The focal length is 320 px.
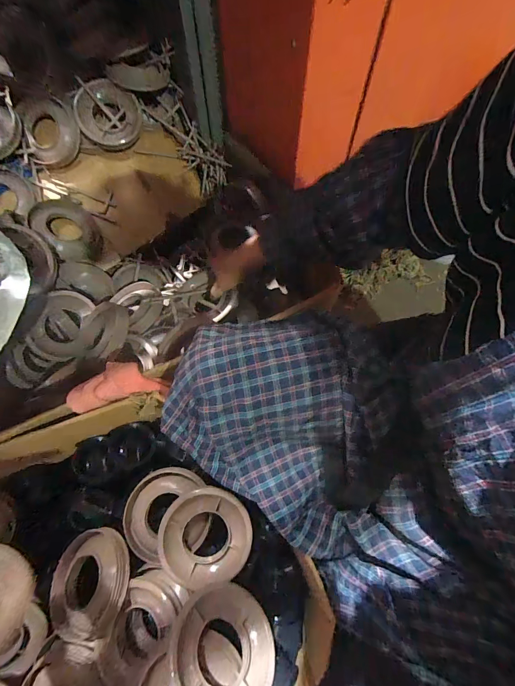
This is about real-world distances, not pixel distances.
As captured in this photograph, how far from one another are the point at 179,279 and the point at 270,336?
0.357m

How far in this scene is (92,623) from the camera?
0.416 meters

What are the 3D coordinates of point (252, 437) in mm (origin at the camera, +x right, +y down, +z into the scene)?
(-6, 113, 384)

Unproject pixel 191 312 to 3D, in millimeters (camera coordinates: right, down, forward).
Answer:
(-124, -57, 598)

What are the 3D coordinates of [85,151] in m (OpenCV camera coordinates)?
(-0.358, -0.400, 0.665)

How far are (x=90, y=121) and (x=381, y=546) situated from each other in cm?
87.1

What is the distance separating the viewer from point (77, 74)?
0.613 metres

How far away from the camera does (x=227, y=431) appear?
1.220ft

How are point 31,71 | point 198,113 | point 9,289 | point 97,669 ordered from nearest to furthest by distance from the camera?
1. point 9,289
2. point 97,669
3. point 31,71
4. point 198,113

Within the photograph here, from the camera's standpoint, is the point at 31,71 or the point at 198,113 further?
the point at 198,113

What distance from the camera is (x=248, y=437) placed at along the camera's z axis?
1.258 ft

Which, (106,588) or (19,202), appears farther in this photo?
(19,202)

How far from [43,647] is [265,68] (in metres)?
1.085

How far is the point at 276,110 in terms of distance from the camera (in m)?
0.783

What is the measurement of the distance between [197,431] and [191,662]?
0.253 m

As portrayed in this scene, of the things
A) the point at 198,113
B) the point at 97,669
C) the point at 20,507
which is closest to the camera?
the point at 97,669

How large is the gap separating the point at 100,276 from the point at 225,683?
649mm

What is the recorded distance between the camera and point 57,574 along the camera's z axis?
45.4 cm

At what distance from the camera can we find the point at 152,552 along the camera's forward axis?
0.452 m

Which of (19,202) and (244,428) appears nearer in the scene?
(244,428)

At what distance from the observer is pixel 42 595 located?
46.5 centimetres

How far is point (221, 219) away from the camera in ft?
2.215

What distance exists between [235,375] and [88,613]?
0.383 m
